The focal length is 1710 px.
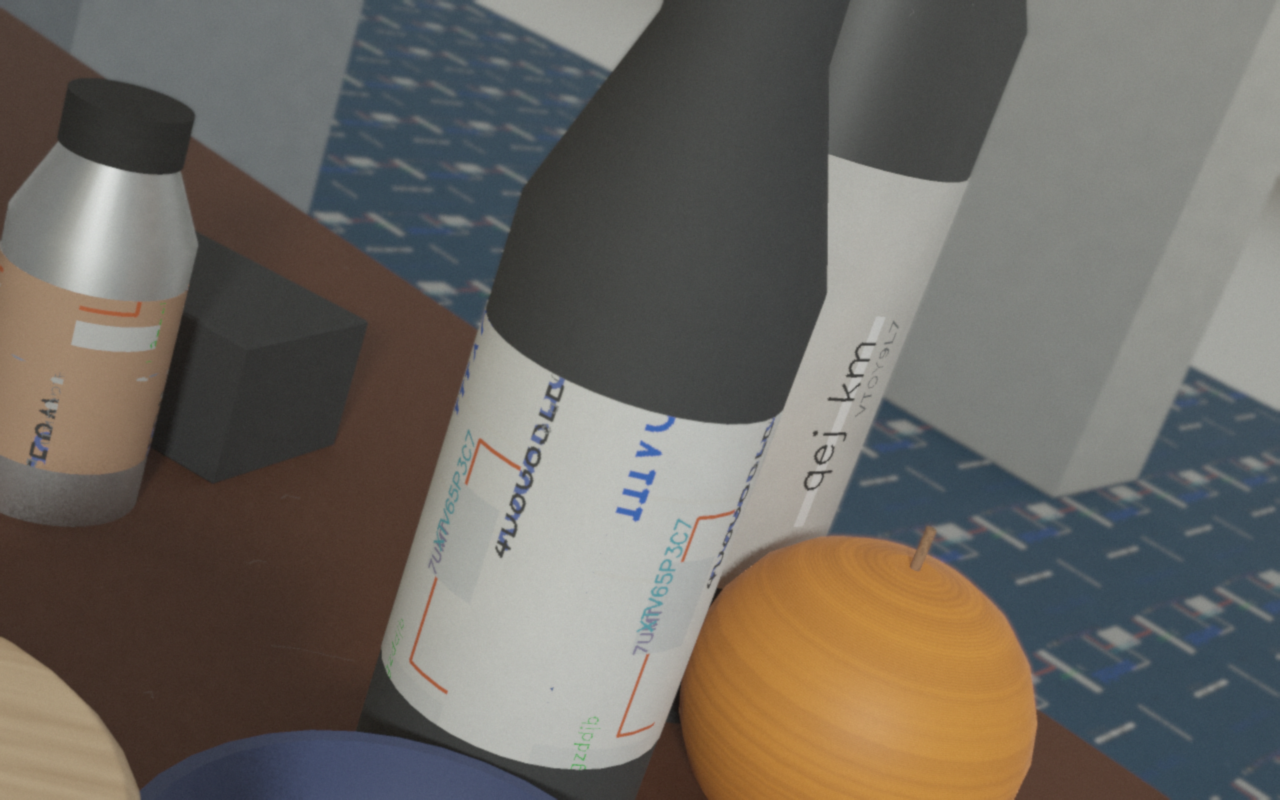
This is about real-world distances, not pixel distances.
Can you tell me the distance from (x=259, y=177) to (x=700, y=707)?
90.03 inches

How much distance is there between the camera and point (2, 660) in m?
0.191

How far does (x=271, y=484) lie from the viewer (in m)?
0.485

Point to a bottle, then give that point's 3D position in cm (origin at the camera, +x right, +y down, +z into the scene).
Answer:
[92, 303], at (-12.9, -2.3, 40.6)

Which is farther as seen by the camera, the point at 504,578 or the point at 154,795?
the point at 504,578

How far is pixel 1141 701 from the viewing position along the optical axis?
2546mm

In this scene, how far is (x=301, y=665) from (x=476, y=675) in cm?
9.9

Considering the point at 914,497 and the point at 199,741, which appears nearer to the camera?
the point at 199,741

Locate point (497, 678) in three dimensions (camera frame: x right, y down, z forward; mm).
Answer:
(-27, 52, 319)

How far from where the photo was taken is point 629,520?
0.307m

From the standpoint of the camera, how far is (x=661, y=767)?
0.414 metres

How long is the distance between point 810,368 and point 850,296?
0.019 m

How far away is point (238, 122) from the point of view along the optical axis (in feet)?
8.131

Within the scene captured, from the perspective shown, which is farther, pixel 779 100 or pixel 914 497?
pixel 914 497

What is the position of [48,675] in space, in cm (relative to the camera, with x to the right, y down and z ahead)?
(-6.6, 3.1, 19.1)

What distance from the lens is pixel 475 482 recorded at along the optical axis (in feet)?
1.033

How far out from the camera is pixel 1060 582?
9.455 feet

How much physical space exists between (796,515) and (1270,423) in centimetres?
422.2
